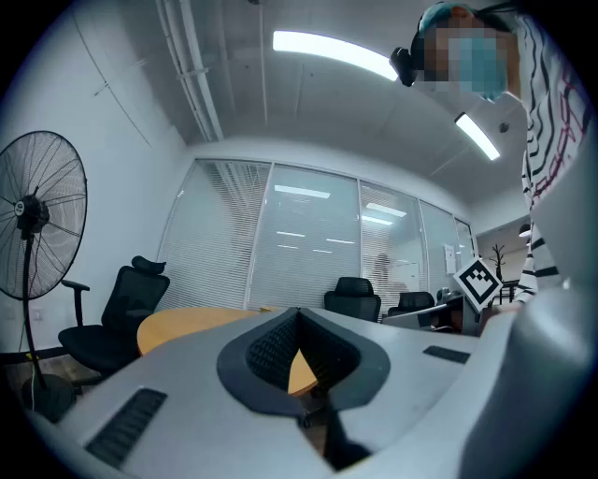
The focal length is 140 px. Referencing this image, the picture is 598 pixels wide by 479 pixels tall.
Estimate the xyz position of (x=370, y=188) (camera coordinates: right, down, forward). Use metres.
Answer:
(1.025, -0.729, 1.833)

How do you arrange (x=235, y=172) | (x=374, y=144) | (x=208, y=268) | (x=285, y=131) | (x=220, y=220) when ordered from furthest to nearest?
(x=374, y=144) > (x=285, y=131) > (x=235, y=172) > (x=220, y=220) > (x=208, y=268)

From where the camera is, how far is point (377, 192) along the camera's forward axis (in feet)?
6.017

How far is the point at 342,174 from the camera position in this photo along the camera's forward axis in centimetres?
179.6

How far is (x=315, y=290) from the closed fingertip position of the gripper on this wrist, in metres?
1.340

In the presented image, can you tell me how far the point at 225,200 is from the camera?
4.938 ft

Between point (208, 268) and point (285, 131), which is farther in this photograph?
point (285, 131)

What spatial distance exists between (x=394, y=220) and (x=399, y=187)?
2.273ft

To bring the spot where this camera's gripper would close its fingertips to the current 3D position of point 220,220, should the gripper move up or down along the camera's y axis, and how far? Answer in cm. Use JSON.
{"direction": "up", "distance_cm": 26.3}

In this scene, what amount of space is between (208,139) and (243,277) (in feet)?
6.767

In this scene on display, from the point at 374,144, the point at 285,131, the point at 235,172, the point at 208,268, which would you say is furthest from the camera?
the point at 374,144

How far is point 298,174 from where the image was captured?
5.632 feet

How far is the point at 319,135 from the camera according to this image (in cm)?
197.0

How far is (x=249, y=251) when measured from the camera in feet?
4.528

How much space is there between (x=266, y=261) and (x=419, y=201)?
8.416 ft

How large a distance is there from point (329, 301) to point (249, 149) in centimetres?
216.5

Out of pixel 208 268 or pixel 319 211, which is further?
pixel 319 211

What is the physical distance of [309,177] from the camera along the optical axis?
172.6cm

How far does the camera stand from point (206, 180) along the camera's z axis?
155.4 cm

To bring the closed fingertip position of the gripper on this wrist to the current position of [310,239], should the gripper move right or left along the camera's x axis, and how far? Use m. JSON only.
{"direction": "right", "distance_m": 0.118}

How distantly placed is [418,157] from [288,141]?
9.326ft

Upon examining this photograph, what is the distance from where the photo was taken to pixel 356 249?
153.8 cm

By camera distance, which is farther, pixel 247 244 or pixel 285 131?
pixel 285 131

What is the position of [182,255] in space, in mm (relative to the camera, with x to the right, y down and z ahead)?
(-1256, 179, 1273)

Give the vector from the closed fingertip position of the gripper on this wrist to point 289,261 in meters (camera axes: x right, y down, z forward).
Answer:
(-0.105, 0.169, 1.295)

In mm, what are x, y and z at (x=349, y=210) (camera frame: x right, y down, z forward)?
(629, -351, 1665)

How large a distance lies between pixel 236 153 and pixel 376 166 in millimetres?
2141
